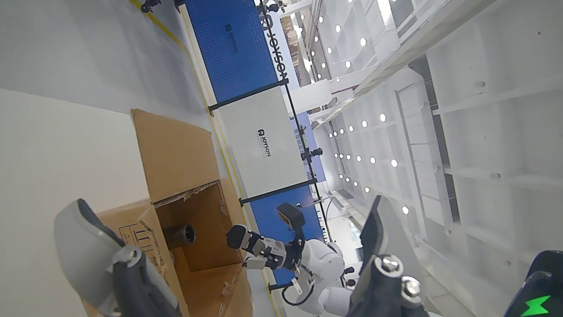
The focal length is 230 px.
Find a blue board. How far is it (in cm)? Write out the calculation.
Location: (224, 15)
Opposite edges: (200, 48), (262, 28)
Span in pixels = sqrt((262 - 200)^2 + (48 - 28)^2) = 65 px
Real span: about 88.3 cm
Depth = focal length * real span / span in pixels = 230 * 88.3 / 65 = 312.4 cm
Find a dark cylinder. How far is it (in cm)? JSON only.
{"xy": [179, 236], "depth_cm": 52.3}
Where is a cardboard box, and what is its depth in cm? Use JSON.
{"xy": [207, 277], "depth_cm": 57.9}
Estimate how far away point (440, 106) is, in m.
4.493
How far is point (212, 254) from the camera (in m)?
0.617
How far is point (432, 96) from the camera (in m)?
4.622
